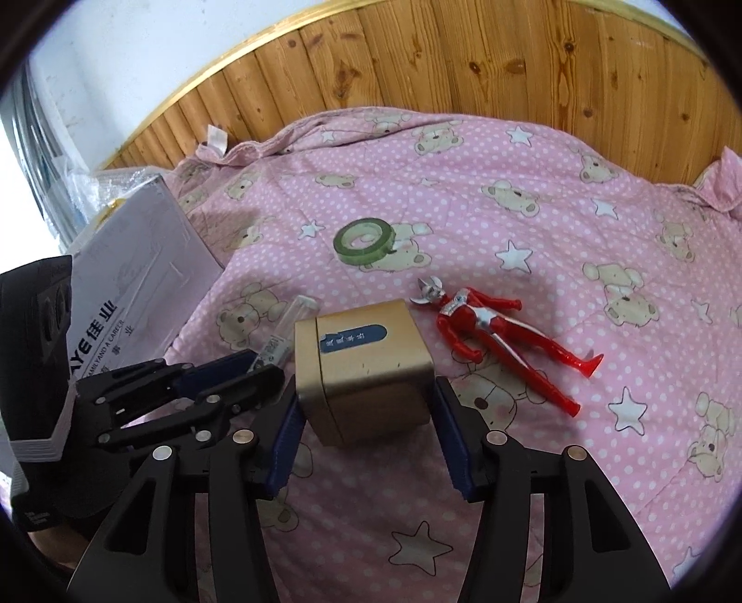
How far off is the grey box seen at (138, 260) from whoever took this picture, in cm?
17 centimeters.
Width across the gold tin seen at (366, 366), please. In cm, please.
5 centimeters.
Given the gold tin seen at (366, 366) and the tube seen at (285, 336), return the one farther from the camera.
The tube.
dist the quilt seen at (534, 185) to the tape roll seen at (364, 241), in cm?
17 centimeters.
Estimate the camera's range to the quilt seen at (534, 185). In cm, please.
22 centimeters.
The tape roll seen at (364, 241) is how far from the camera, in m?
0.22 meters.
